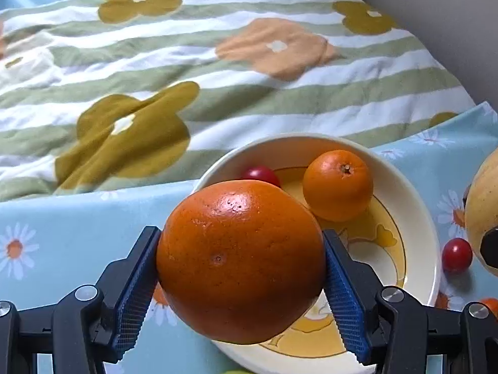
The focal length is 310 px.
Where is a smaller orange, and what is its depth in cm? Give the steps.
Location: (336, 184)
Edges: (318, 157), (357, 215)
Size in the image = √((357 − 318)² + (215 − 157)²) = 70 px
Physical size ≈ 5.4 cm
Distance from the camera = focal length × physical size ÷ size in the image = 310 × 5.4 ÷ 70 = 23.9 cm
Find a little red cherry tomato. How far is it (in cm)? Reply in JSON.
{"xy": [457, 253], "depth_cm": 21.1}
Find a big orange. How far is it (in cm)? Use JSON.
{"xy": [241, 251], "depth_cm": 8.8}
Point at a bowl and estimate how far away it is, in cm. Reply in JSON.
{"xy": [393, 237], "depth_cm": 23.8}
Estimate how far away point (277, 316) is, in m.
0.087
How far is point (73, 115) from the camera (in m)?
0.575
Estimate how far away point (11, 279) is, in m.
0.198
